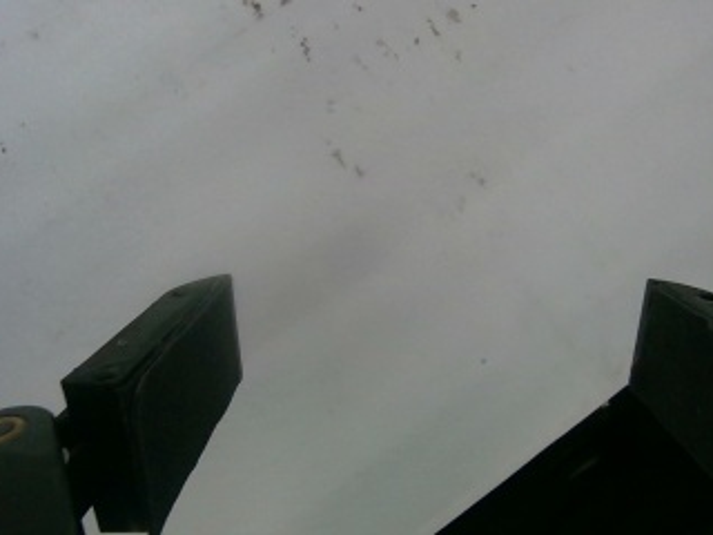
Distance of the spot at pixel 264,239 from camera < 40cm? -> Yes.
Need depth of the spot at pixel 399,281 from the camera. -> It's roughly 20.6cm from the lens.
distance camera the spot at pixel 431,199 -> That's 20.5cm.
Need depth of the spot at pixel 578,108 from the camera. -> The camera is 20.8cm from the spot at pixel 578,108.
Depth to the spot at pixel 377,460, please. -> 21.2cm from the camera.
